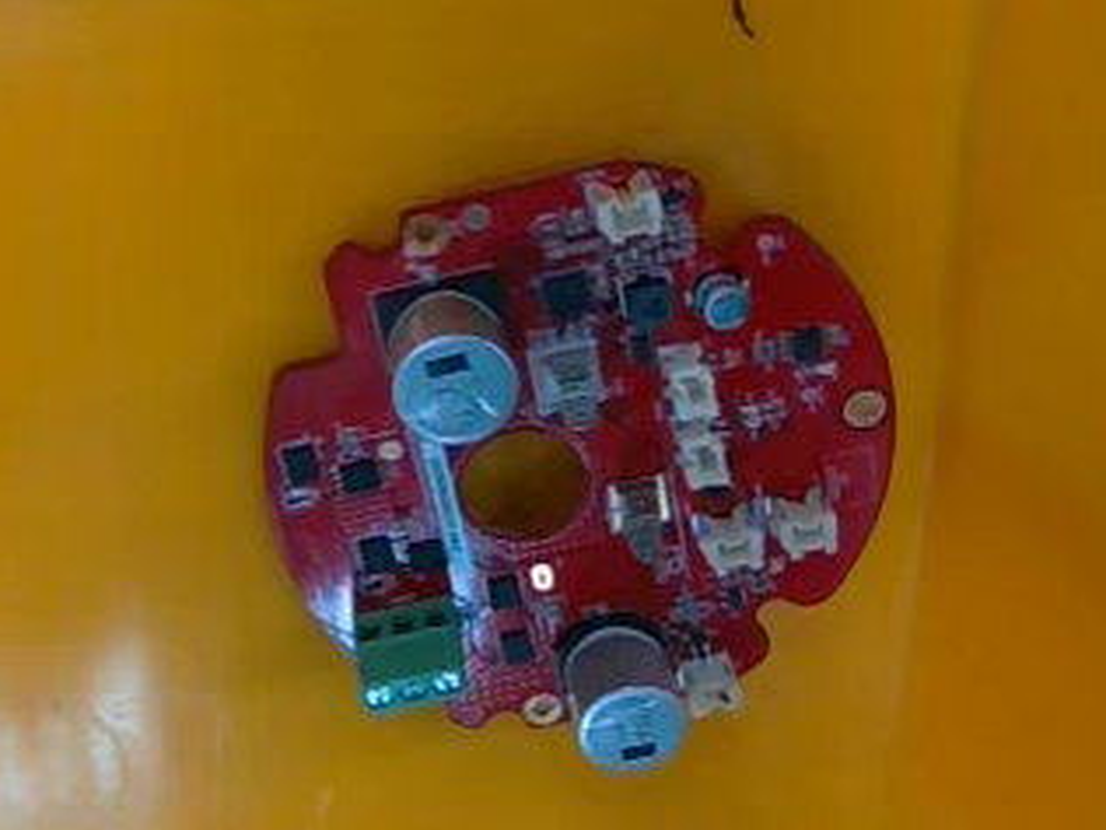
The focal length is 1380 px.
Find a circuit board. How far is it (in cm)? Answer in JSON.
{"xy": [708, 439], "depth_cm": 19.1}
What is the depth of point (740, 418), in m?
0.20
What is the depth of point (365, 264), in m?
0.19
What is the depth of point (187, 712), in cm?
21.7
